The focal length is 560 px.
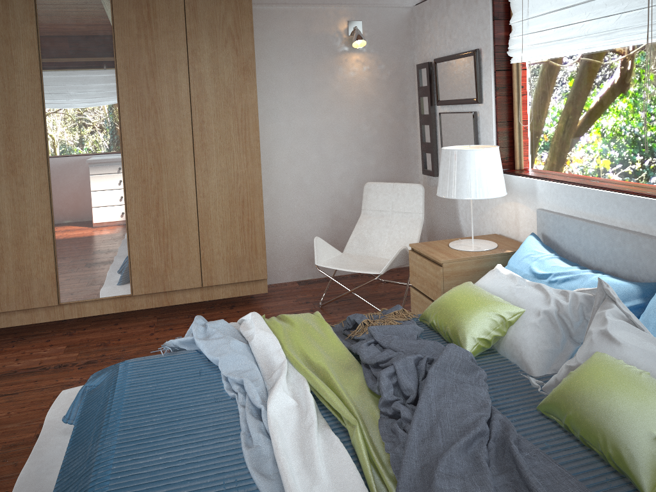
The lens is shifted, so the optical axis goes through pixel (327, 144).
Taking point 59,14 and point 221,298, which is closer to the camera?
point 59,14

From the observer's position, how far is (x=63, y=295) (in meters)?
3.51

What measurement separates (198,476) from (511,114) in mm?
2776

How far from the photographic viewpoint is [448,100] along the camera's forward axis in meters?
4.09

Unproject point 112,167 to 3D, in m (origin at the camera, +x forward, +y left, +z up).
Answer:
(3.55, 1.37, -0.15)

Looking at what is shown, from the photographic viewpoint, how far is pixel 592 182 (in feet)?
9.51

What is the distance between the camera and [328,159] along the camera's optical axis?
454 centimetres

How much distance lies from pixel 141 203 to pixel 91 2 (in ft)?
4.25

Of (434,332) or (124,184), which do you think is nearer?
(434,332)

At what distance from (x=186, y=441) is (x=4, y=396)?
1.56 metres

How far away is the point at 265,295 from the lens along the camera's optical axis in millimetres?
4196

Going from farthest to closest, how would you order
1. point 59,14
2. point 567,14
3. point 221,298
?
1. point 221,298
2. point 59,14
3. point 567,14

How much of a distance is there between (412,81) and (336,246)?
151cm

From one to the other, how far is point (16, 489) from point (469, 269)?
2.25 m

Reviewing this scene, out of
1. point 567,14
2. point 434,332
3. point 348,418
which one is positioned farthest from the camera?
point 567,14

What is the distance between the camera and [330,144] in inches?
179

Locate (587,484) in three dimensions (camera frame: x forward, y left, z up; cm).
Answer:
(152, -71, -93)

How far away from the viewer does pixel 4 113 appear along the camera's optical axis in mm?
3366

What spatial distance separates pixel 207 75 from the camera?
3672 mm

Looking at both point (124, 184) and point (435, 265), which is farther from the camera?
point (124, 184)

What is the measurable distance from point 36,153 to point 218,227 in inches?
47.3

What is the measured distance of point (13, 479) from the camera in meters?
2.15

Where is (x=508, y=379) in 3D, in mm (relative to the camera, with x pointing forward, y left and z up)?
(2124, -685, -893)
